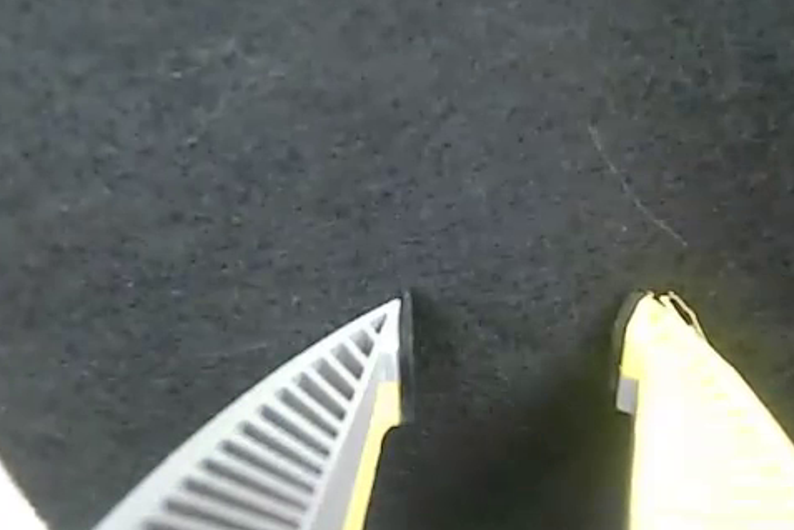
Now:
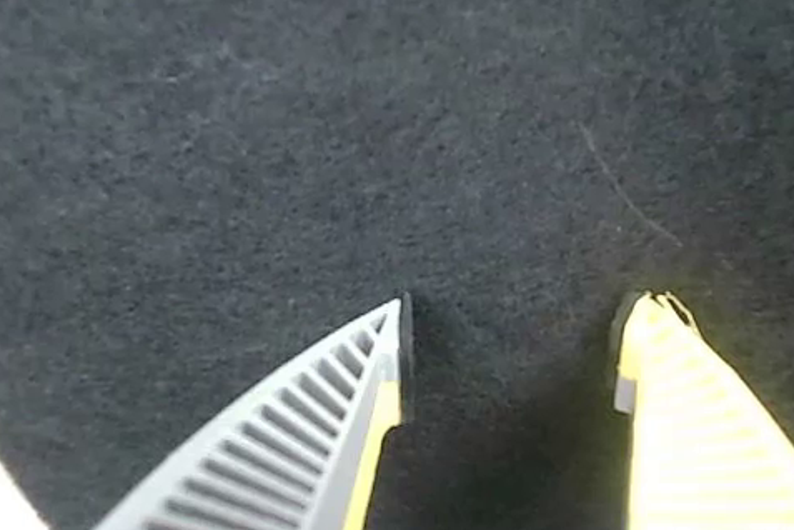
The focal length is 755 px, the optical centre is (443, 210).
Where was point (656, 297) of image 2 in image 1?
[659, 297]
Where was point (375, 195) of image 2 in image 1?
[380, 193]
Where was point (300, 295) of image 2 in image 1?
[304, 293]
